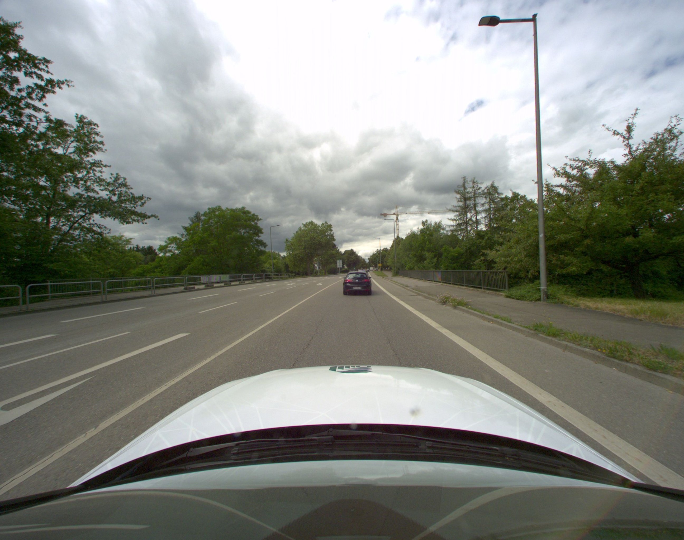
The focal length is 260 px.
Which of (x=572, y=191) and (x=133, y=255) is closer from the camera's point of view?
(x=572, y=191)

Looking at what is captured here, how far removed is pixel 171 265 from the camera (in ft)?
116

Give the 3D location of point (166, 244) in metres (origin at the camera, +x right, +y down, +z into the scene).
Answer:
(-25.01, -3.29, 35.56)

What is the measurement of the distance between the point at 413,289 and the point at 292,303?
896 cm

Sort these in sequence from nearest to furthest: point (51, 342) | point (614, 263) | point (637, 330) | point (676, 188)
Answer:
point (637, 330)
point (51, 342)
point (676, 188)
point (614, 263)

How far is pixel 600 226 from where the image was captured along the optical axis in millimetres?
9178

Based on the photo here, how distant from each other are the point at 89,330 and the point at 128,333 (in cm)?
140

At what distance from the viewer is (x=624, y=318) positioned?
6.40 m

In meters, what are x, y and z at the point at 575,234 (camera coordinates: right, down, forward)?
(8.56, -1.25, 9.58)

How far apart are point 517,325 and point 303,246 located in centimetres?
5791

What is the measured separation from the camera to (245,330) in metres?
6.56

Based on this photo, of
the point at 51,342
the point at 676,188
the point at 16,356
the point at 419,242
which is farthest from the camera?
the point at 419,242

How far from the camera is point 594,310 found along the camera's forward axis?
734 cm

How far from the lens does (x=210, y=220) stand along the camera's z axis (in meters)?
36.5

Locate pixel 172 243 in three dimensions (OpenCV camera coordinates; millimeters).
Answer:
(-24564, -3450, 36000)

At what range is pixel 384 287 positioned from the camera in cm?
2160

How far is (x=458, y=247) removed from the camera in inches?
1400

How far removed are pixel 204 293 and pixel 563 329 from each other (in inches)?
754

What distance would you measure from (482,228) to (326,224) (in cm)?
4203

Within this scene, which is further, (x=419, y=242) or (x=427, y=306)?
(x=419, y=242)

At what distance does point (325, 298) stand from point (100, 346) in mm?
9452

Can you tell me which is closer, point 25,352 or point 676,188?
point 25,352

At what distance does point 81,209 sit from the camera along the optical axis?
20.0 m
